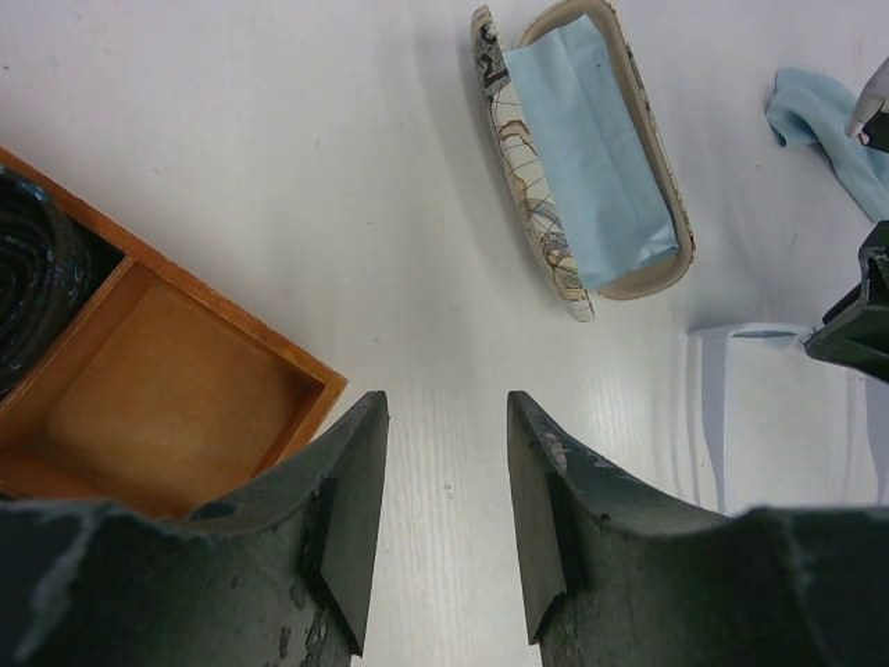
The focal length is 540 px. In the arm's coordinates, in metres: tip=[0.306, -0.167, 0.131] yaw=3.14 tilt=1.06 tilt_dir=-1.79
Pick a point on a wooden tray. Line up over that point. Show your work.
Wooden tray: at (168, 403)
Going straight down, the gripper lands at: (360, 405)
Error right in the image ≈ -0.082 m
Error up in the image ≈ 0.002 m
Image right, in the arm's axes = (cos(yaw), sin(yaw)) = (cos(3.14), sin(3.14)) = (-1.000, 0.002)
Image up, in the arm's axes = (-sin(yaw), cos(yaw)) = (-0.002, -1.000)
Move = error right × image right + error up × image up = -0.082 × (-1.000, 0.002) + 0.002 × (-0.002, -1.000) = (0.082, -0.002) m
Target = tip + move = (0.306, -0.167) + (0.082, -0.002) = (0.388, -0.169) m
Length of the move = √(0.082² + (-0.002)²) = 0.082 m
Lined up already (within 0.02 m)? 0.082 ≥ 0.02, so no
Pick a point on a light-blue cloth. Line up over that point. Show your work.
Light-blue cloth: at (820, 117)
Going straight down, the gripper lands at: (360, 405)
Error right in the image ≈ 0.314 m
Error up in the image ≈ 0.194 m
Image right, in the arm's axes = (cos(yaw), sin(yaw)) = (cos(3.14), sin(3.14)) = (-1.000, 0.002)
Image up, in the arm's axes = (-sin(yaw), cos(yaw)) = (-0.002, -1.000)
Move = error right × image right + error up × image up = 0.314 × (-1.000, 0.002) + 0.194 × (-0.002, -1.000) = (-0.314, -0.193) m
Target = tip + move = (0.306, -0.167) + (-0.314, -0.193) = (-0.008, -0.360) m
Length of the move = √((-0.314)² + (-0.193)²) = 0.369 m
Lined up already (within 0.02 m)? 0.369 ≥ 0.02, so no
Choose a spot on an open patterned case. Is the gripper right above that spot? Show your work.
Open patterned case: at (584, 154)
Going straight down, the gripper lands at: (360, 405)
Error right in the image ≈ 0.118 m
Error up in the image ≈ 0.135 m
Image right, in the arm's axes = (cos(yaw), sin(yaw)) = (cos(3.14), sin(3.14)) = (-1.000, 0.002)
Image up, in the arm's axes = (-sin(yaw), cos(yaw)) = (-0.002, -1.000)
Move = error right × image right + error up × image up = 0.118 × (-1.000, 0.002) + 0.135 × (-0.002, -1.000) = (-0.118, -0.135) m
Target = tip + move = (0.306, -0.167) + (-0.118, -0.135) = (0.188, -0.302) m
Length of the move = √((-0.118)² + (-0.135)²) = 0.179 m
Lined up (within 0.02 m)? 0.179 ≥ 0.02, so no
